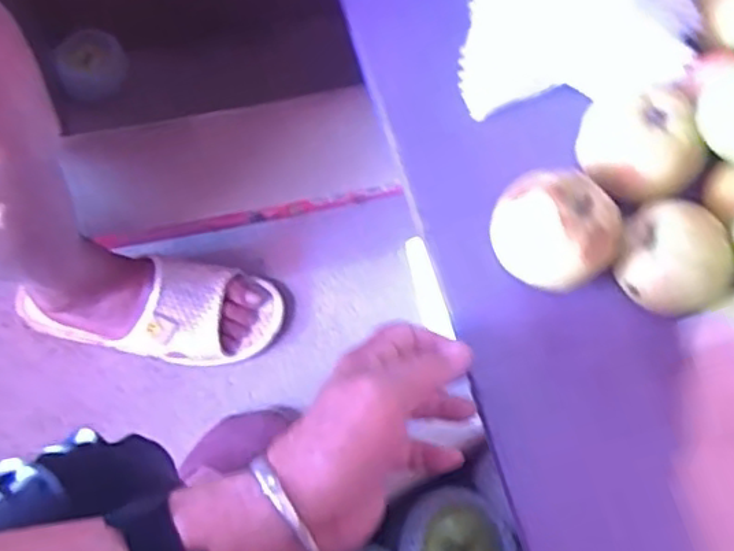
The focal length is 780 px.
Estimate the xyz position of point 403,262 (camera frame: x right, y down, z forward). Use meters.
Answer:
(0.041, -0.015, 0.890)

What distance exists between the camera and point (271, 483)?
12.62 inches

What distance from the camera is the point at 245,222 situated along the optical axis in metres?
0.887

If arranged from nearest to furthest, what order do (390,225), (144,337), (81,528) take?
1. (81,528)
2. (144,337)
3. (390,225)

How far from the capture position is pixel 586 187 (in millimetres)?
412

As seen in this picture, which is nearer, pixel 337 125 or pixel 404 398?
pixel 404 398

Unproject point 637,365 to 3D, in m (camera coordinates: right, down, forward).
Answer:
(0.147, 0.049, 0.431)

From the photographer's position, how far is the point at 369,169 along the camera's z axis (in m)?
0.711

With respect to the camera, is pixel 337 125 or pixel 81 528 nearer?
pixel 81 528

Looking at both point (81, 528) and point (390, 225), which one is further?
point (390, 225)

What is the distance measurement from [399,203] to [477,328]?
1.602ft

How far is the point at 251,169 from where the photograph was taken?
71.5 centimetres

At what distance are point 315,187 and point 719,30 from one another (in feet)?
1.216

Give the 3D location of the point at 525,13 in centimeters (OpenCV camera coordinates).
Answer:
(9.4, -15.7, 47.2)

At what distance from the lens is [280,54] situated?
0.917 metres

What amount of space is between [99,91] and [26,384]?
342 millimetres

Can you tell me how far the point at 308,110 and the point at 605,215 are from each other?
1.098 feet

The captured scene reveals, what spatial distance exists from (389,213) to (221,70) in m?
0.266

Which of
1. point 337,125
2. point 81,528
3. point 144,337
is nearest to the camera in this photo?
point 81,528

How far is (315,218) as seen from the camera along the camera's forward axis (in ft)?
2.939

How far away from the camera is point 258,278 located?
0.855 meters

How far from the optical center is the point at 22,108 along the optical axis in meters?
0.405

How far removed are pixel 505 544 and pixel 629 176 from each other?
30.0 centimetres
